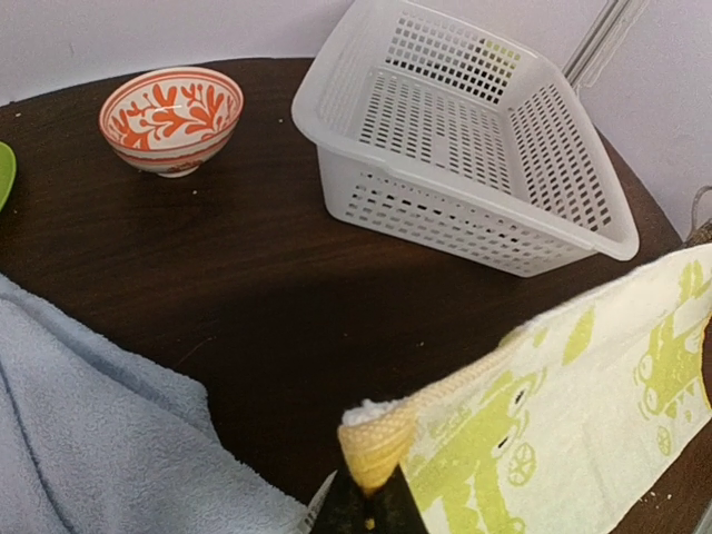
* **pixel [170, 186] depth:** 0.27 m
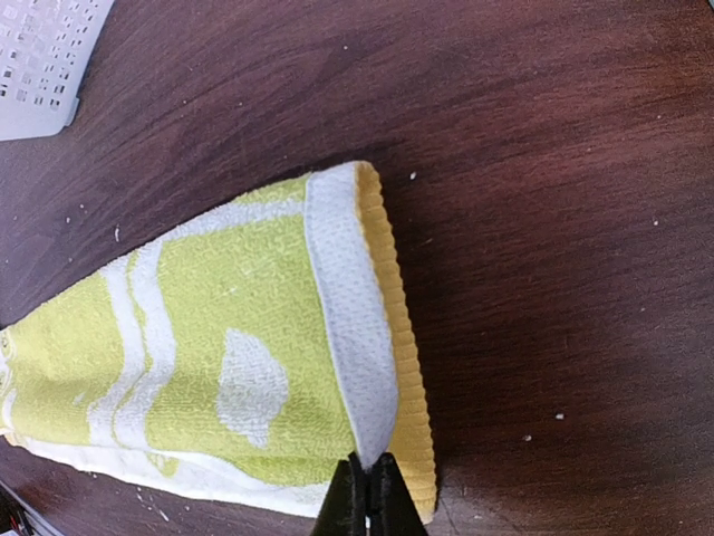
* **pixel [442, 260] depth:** 0.11 m
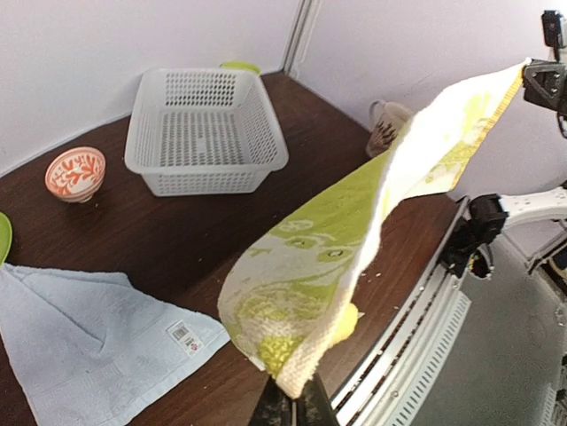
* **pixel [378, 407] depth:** 0.37 m
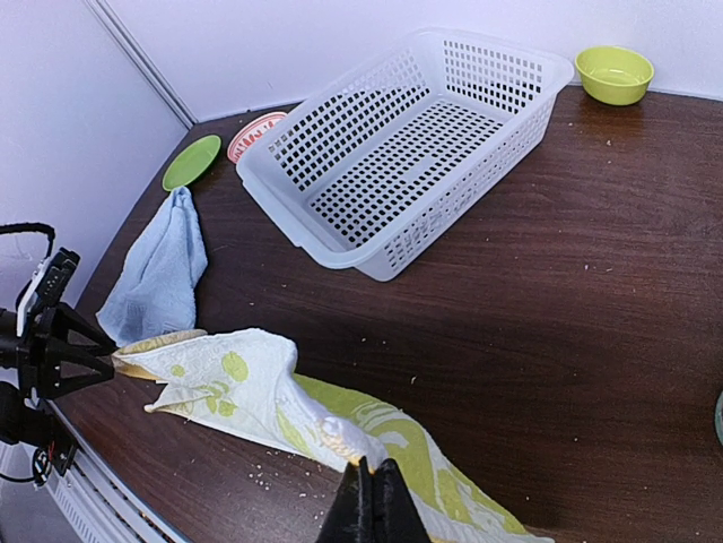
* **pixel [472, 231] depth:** 0.40 m
